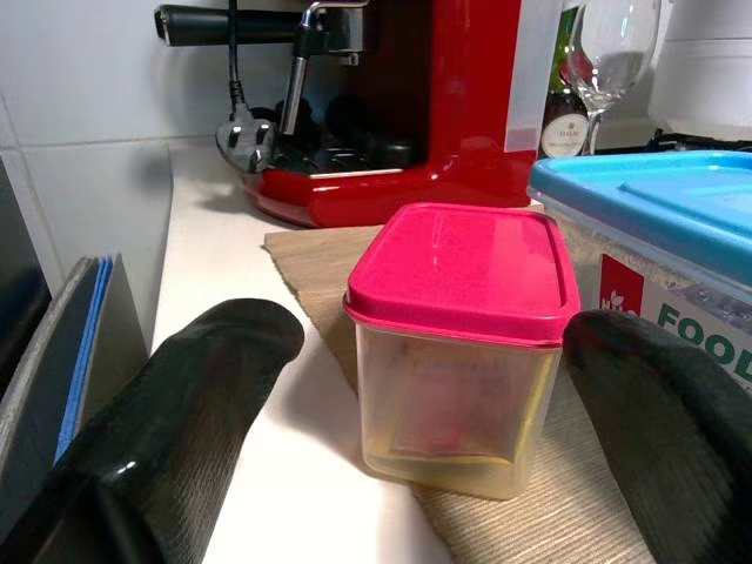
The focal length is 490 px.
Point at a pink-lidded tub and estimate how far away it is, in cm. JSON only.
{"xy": [461, 342], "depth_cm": 12.3}
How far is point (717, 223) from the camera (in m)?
0.148
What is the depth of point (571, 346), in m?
0.101
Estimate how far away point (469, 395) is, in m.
0.134
